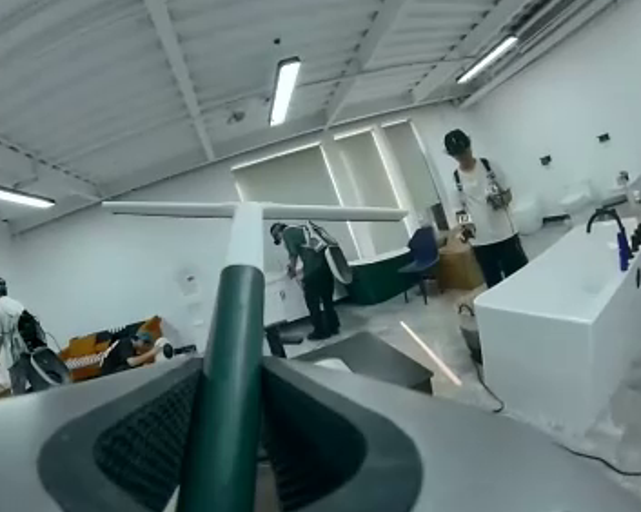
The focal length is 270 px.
pixel <378, 273> observed depth = 12.6 ft
line length pixel <235, 51> to pixel <291, 108> = 5.3 ft
distance between pixel <289, 157> and pixel <378, 273> = 7.3 ft
pixel <398, 309> range from camera = 11.3 ft
